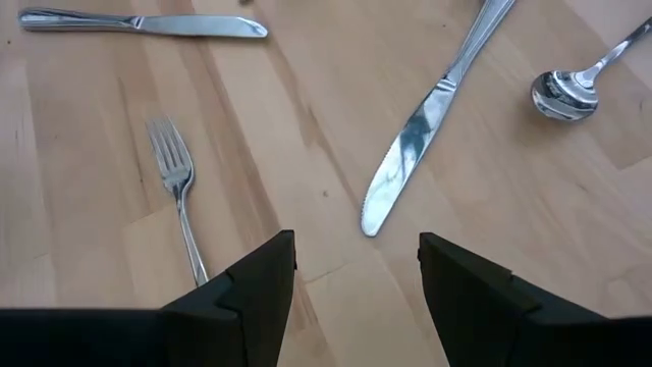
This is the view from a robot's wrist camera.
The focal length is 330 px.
- fingertips to the knife @ 409,148: 10 centimetres
- lens-to-fork @ 179,194 distance: 20 centimetres
- the fork @ 179,194 left-right relation to gripper: left
